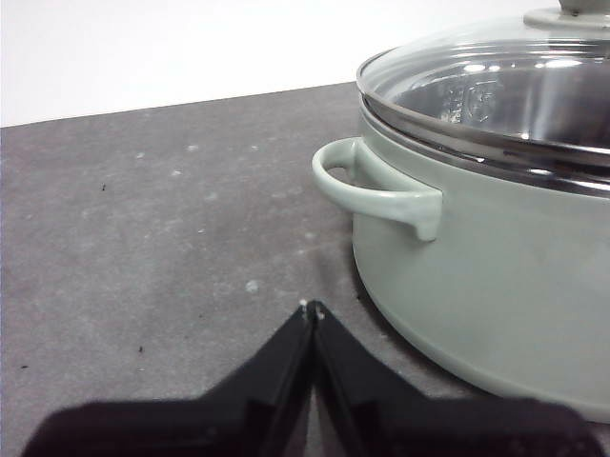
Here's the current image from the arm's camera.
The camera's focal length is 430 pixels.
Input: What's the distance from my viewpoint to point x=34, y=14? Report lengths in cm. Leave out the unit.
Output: 60.8
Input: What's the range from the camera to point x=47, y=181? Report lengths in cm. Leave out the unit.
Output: 50.6
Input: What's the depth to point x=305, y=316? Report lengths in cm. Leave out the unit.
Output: 11.8
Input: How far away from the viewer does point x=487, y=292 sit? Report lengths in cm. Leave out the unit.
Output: 18.5
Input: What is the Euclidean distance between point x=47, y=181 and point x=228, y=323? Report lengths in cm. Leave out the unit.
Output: 34.7
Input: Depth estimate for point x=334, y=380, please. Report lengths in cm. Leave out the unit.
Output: 8.7
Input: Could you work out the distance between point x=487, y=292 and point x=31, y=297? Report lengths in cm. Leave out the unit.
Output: 32.8
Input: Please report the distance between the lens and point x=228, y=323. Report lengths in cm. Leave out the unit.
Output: 30.0
